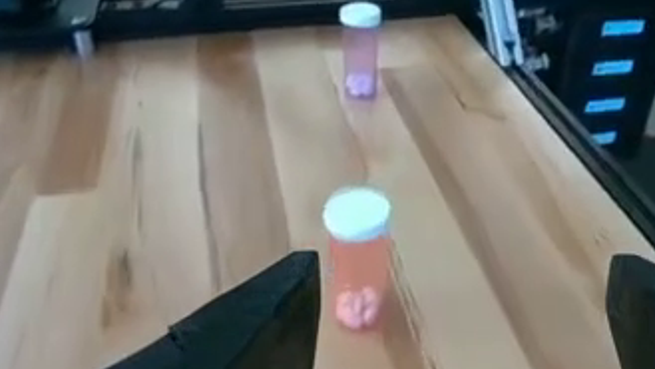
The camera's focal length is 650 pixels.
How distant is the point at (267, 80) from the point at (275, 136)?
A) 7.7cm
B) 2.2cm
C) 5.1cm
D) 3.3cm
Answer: A
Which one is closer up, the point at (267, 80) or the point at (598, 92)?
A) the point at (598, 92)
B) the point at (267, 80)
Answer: B
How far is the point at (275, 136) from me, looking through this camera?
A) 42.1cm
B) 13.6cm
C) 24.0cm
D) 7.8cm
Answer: A
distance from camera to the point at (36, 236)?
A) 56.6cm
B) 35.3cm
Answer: B
